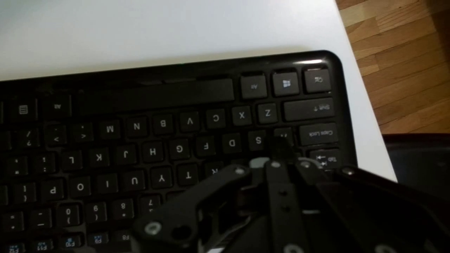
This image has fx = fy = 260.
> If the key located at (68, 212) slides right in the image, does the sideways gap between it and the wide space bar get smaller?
yes
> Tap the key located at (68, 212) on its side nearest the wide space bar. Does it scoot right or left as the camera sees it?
left
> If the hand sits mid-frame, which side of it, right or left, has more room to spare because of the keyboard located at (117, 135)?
right
